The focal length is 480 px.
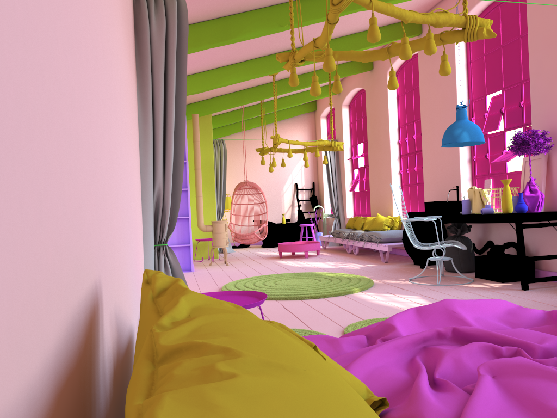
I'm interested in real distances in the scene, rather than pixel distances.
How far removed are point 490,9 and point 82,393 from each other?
7388 mm

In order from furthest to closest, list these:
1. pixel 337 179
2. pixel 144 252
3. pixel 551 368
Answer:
pixel 337 179 > pixel 144 252 > pixel 551 368

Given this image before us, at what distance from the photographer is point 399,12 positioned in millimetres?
3633

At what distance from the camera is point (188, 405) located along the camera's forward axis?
1.74 feet

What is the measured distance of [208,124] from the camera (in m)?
10.3

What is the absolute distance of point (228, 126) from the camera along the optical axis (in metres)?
13.5

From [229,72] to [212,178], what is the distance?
3.30 meters

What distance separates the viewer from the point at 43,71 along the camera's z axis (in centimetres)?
83

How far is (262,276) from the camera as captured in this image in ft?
22.0

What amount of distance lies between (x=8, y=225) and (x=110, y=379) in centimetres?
99

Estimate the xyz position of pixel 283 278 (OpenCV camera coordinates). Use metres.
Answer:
(0.07, 0.86, 6.44)

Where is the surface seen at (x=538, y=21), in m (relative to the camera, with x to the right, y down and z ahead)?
(3.03, -2.25, 5.62)

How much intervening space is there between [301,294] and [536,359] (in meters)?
3.61

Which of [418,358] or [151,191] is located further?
[151,191]

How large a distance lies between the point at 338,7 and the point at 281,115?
1058 centimetres

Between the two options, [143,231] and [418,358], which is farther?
[143,231]

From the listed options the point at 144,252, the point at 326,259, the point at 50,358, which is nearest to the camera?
the point at 50,358

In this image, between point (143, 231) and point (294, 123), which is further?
point (294, 123)

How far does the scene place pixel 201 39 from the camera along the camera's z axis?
535cm

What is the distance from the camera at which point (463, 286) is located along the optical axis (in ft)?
18.1

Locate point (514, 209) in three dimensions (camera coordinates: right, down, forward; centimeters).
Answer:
(259, -6, 529)

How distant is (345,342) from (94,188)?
4.02 feet

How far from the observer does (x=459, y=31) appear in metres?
3.97
